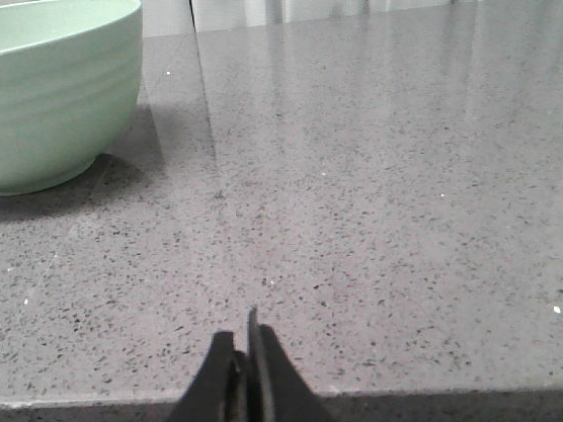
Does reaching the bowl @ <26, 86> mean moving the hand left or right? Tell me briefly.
From the hand's current position, the bowl @ <26, 86> is to the left.
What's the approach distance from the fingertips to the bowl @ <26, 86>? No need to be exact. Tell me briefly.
Along the tool axis, the bowl @ <26, 86> sits beyond the tool tip by 16 centimeters.
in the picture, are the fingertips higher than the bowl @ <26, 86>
No.
